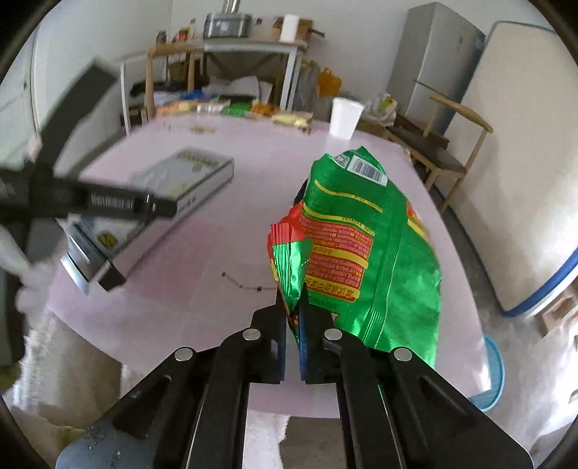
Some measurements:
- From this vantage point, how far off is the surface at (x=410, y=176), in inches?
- 15.3 inches
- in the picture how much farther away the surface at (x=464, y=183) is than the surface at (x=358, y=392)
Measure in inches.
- 43.7 inches
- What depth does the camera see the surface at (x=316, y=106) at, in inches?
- 60.1 inches
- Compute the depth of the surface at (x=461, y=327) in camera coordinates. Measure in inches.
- 6.3 inches
